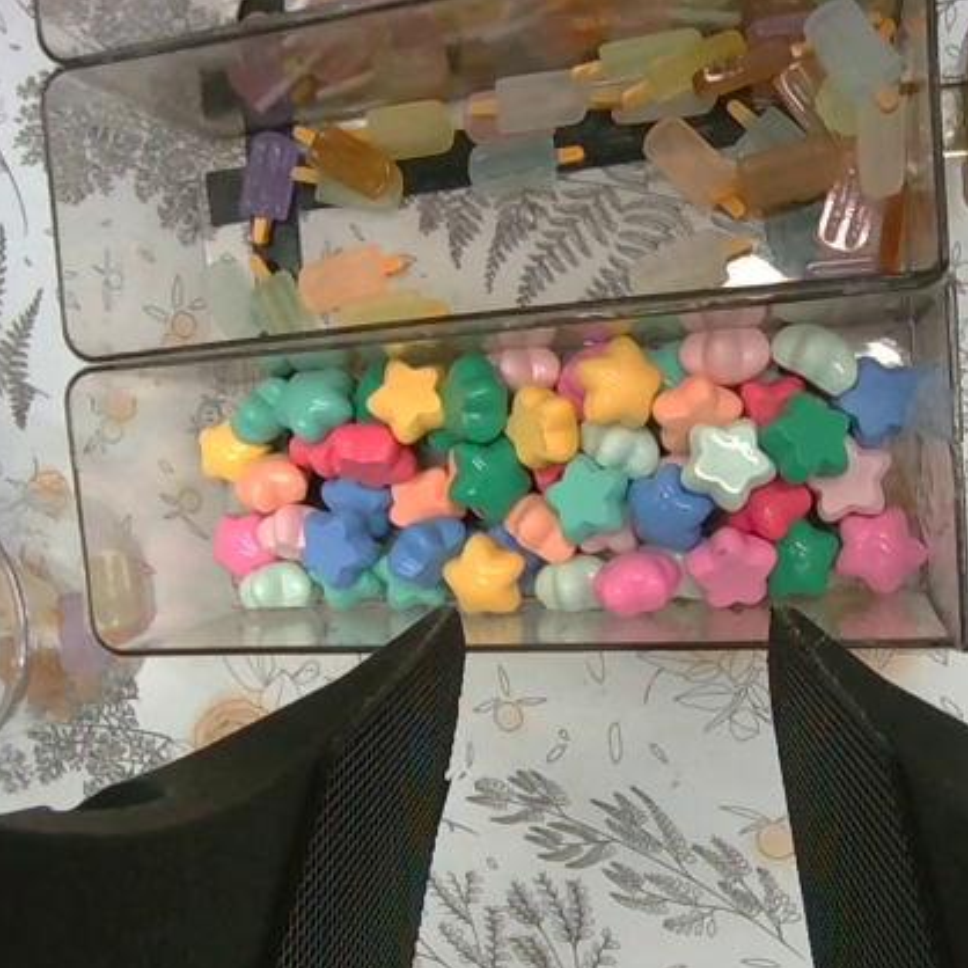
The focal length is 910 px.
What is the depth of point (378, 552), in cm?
26.9
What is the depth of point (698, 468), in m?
0.233
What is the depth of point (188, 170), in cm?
29.9
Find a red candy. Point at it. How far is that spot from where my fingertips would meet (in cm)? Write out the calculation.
Where the fingertips would meet: pixel (613, 627), depth ≈ 14.9 cm
Red candy: pixel (776, 506), depth ≈ 23.9 cm
Forward = object depth - fingertip depth = 23.9 - 14.9 = 9.0 cm
Right of the fingertips ≈ 4.2 cm
Down from the fingertips ≈ -2.0 cm
Total distance = sqrt(forward^2 + right^2 + down^2) = sqrt(9.0^2 + 4.2^2 + (-2.0)^2) = 10.1 cm
